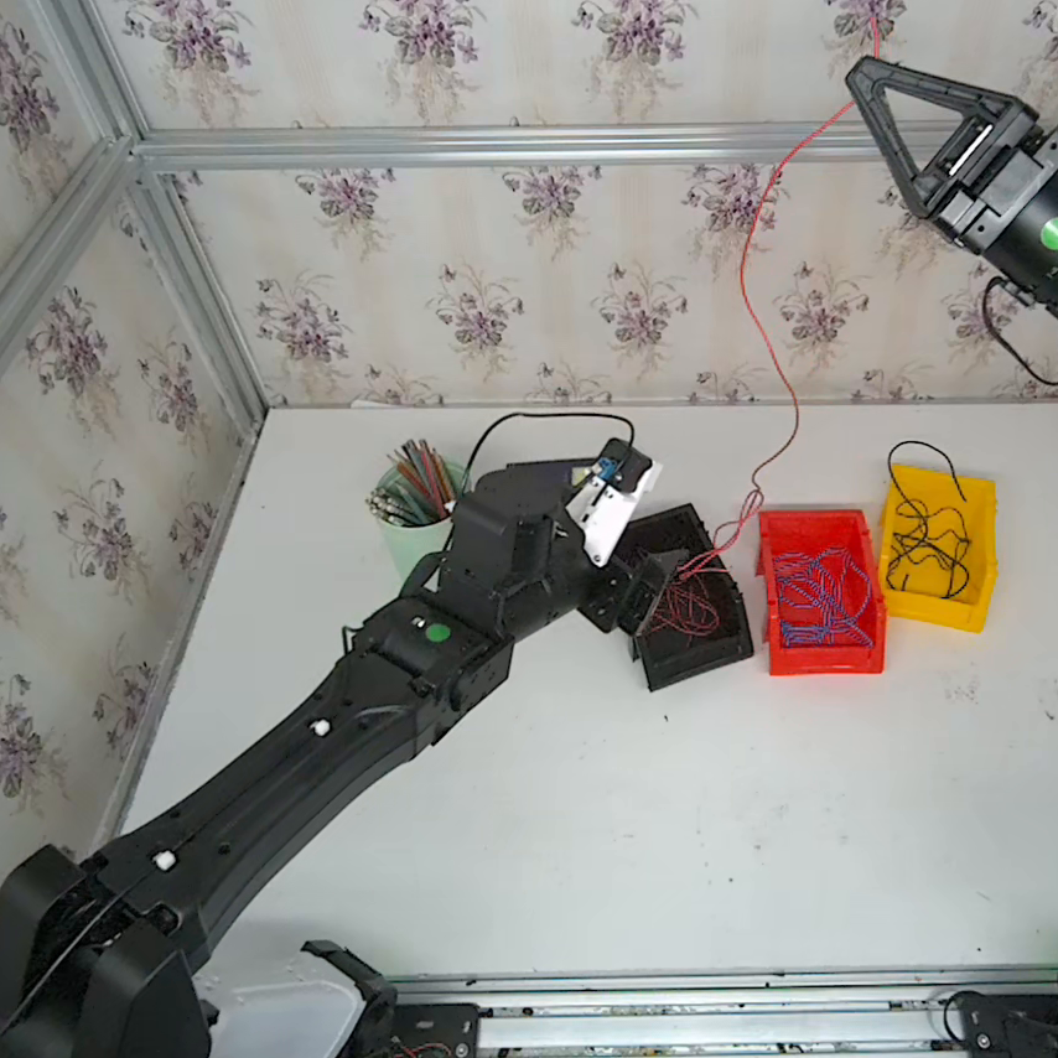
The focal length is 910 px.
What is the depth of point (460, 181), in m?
1.035
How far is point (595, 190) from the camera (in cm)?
104.3
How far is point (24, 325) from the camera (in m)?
0.769
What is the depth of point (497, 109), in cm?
97.1
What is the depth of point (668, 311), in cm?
117.2
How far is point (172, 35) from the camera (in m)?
0.899
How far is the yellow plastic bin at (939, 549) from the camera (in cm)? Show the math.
Real span: about 18.1 cm
Endpoints: (939, 472), (939, 626)
Span in pixels = 626 - 472 = 154 px
Distance from the camera = focal length * real span / span in pixels = 910 * 18.1 / 154 = 107.0 cm
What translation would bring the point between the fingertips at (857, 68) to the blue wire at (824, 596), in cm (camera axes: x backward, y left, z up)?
-55.2, -8.5, -32.7
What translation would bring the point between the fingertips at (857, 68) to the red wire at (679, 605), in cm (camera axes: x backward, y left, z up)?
-56.3, 7.5, -33.8
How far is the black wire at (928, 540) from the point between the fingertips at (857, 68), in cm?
70.8
